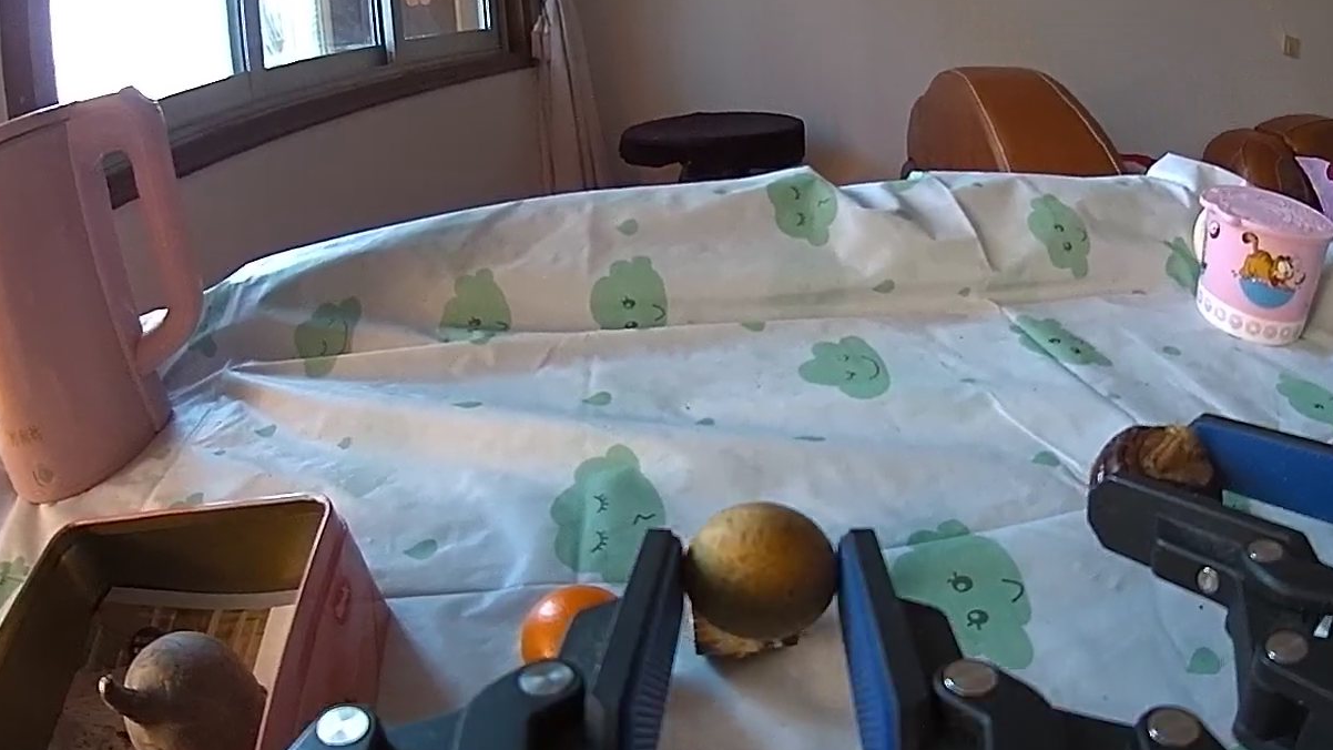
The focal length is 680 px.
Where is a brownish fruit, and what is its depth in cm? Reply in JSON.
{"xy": [1162, 453], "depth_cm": 13.8}
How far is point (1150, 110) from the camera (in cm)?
212.8
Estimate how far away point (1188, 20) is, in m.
1.925
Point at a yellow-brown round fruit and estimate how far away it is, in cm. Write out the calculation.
Pixel: (762, 578)
Edges: (685, 571), (835, 571)
Apparent size = 835 - 685 = 150 px
Real size ≈ 2.6 cm
Depth = focal length × real size / apparent size = 680 × 2.6 / 150 = 11.8 cm
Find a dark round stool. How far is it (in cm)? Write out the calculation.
Pixel: (706, 142)
Edges: (619, 148), (804, 143)
Apparent size = √((804 - 619)² + (148 - 143)²) = 185 px
Real size ≈ 57.2 cm
Depth = focal length × real size / apparent size = 680 × 57.2 / 185 = 210.2 cm
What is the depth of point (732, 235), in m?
0.400
